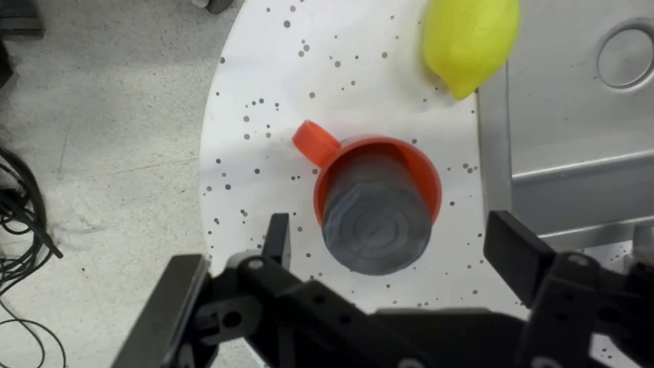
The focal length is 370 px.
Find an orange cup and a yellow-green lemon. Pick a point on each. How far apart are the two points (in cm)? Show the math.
Orange cup: pixel (426, 171), depth ≈ 16.9 cm
Yellow-green lemon: pixel (467, 43), depth ≈ 15.3 cm
Difference across the image ≈ 5.3 cm
Depth difference = 16.9 − 15.3 = 1.6 cm
Straight-line distance = √(difference across the image² + depth difference²) = √(5.3² + 1.6²) = 5.5 cm
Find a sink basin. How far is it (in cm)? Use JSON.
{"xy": [495, 153], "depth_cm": 20.4}
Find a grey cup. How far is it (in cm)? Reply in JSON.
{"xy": [375, 228], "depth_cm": 14.4}
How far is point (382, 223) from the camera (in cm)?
14.3
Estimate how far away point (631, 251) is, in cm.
22.8
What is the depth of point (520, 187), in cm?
26.5
